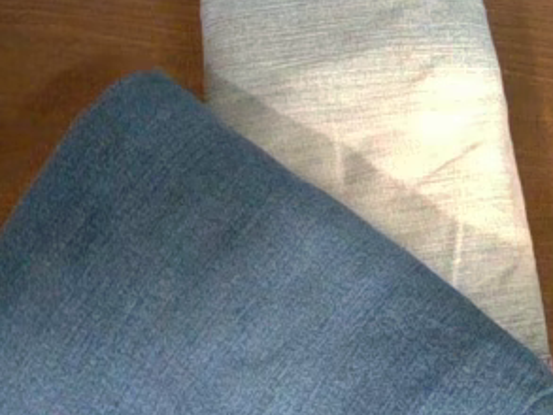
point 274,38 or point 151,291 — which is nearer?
point 151,291

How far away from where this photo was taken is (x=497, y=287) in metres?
0.263

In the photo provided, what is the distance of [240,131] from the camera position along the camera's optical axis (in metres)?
0.305

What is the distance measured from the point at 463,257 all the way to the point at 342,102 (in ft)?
0.310

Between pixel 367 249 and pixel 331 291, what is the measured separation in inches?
0.85

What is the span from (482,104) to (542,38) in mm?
91

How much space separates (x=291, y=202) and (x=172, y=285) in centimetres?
5.6

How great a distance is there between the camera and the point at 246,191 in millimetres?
251

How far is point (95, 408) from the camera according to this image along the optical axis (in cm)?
25.0

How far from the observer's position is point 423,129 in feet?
0.946

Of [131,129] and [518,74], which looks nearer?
[131,129]

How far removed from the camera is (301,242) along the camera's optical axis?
0.780 feet

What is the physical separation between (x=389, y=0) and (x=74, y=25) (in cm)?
21.1

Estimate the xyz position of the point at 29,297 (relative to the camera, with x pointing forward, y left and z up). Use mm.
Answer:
(263, 96, -36)

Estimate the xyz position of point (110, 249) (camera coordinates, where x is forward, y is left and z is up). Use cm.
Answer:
(25.7, 6.4, -1.7)

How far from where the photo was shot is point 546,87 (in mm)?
331

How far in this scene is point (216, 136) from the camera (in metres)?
0.267

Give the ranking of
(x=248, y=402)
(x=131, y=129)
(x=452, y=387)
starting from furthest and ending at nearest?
(x=131, y=129), (x=248, y=402), (x=452, y=387)

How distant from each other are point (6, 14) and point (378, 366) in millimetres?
347

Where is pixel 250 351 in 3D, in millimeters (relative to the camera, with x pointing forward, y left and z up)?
(230, 9, -54)

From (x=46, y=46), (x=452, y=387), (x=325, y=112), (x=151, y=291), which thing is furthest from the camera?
(x=46, y=46)

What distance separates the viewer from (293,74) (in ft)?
1.001
